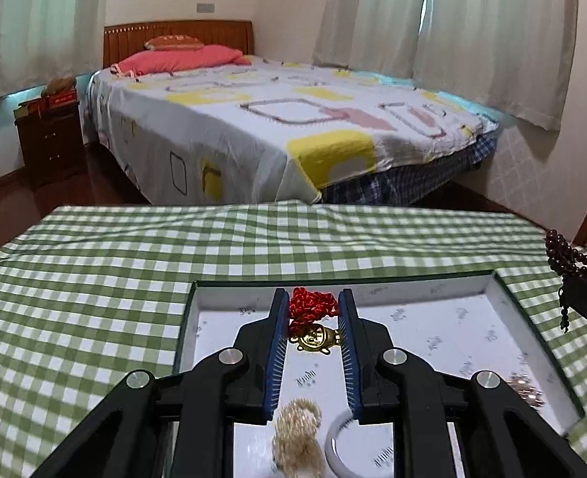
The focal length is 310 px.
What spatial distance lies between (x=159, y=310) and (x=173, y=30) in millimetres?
2444

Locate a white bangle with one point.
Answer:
(359, 454)

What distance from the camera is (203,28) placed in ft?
6.60

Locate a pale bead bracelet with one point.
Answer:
(299, 442)

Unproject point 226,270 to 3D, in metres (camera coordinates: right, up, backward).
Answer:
(-0.074, -0.034, -0.329)

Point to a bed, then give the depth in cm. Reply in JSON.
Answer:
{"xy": [290, 127], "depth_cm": 56.4}

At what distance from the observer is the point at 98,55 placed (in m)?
1.50

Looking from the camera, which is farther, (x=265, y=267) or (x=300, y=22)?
(x=300, y=22)

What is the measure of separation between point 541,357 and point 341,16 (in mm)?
2117

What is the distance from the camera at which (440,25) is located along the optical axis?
3.982 ft

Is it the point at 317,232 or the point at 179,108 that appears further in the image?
the point at 179,108

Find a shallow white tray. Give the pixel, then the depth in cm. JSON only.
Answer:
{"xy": [527, 325], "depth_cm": 23.9}

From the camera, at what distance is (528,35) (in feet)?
2.93

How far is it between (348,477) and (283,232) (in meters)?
0.31

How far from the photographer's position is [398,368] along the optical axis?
69 mm

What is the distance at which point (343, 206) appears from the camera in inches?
19.31

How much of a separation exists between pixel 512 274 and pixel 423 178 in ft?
1.94

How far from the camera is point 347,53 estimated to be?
67.27 inches

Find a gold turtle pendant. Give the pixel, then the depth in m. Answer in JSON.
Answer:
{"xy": [314, 339], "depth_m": 0.124}

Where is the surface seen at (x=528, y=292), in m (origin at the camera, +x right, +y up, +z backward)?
(0.317, -0.077, -0.319)

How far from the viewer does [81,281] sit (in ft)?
0.95

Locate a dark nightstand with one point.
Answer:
[50,142]

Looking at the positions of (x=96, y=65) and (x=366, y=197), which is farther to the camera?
(x=96, y=65)
